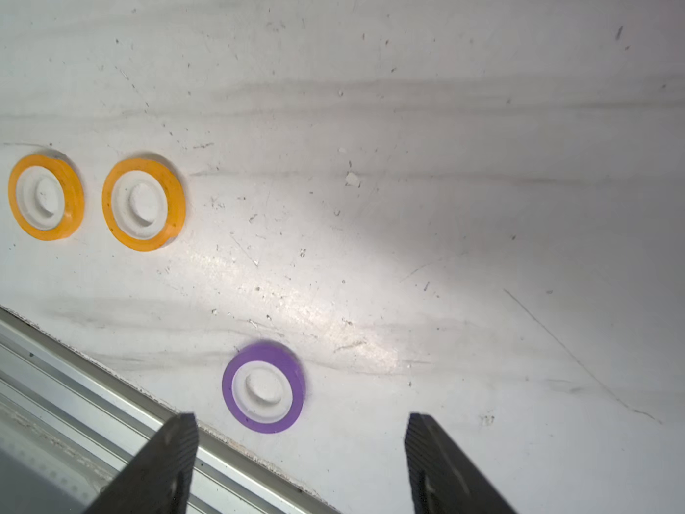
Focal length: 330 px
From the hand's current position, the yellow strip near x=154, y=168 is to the left.
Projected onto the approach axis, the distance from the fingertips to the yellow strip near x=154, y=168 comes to 5.3 inches.
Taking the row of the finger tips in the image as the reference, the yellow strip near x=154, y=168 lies above it.
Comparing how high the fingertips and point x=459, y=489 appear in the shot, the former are higher.
